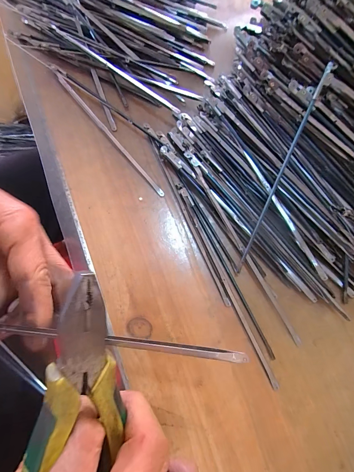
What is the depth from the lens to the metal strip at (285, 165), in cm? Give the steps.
Edges: (332, 62), (237, 267)
Actual size across the line of sight ≈ 18.1 cm
Size in the image = √((332 - 237)² + (267 - 62)²) = 226 px
Focal length ≈ 250 px
Depth = focal length · actual size / size in the image = 250 · 18.1 / 226 = 20.0 cm
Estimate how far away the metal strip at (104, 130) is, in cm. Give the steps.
Edges: (52, 70), (163, 196)
Actual size across the line of sight ≈ 16.8 cm
Size in the image = √((163 - 52)² + (196 - 70)²) = 168 px
Depth = focal length · actual size / size in the image = 250 · 16.8 / 168 = 25.0 cm
